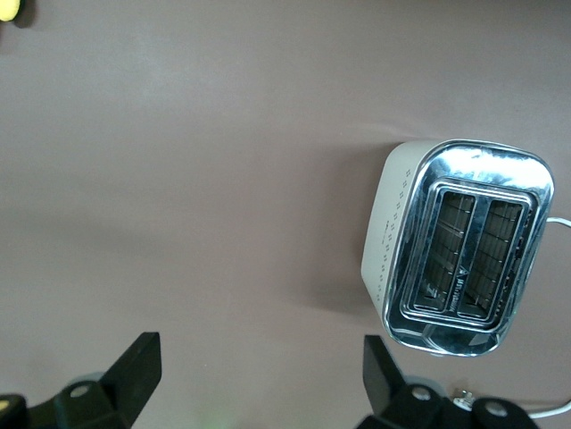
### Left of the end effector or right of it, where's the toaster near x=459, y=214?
right

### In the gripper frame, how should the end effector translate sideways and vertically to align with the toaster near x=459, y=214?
right: 208 mm, then up: 34 mm

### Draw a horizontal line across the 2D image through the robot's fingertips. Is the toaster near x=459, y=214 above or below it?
above

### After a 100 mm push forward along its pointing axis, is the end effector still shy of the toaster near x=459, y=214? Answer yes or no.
yes

